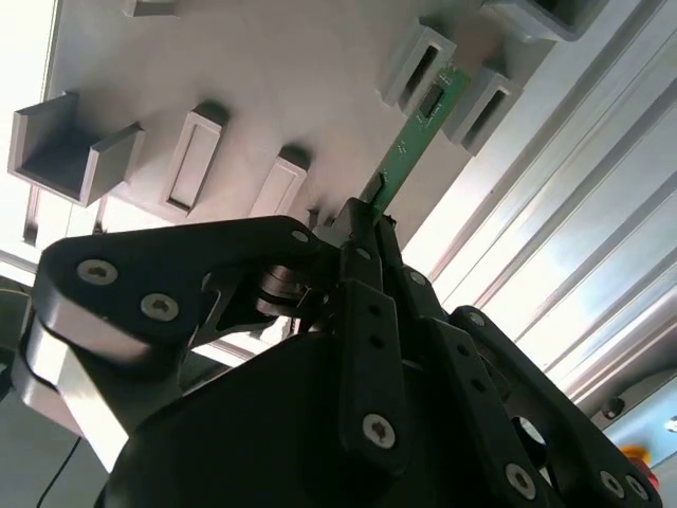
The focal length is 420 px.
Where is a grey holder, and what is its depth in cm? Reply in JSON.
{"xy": [78, 166], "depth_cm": 21.2}
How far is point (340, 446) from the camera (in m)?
0.062
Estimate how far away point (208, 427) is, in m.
0.062
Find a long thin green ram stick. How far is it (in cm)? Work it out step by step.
Position in the image: (450, 84)
Endpoints: (371, 204), (459, 70)
Size in pixels = √((459 - 371)² + (204 - 70)²) = 160 px
Actual size ≈ 5.7 cm
Depth = focal length · actual size / size in pixels = 420 · 5.7 / 160 = 15.0 cm
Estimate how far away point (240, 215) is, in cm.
24.2
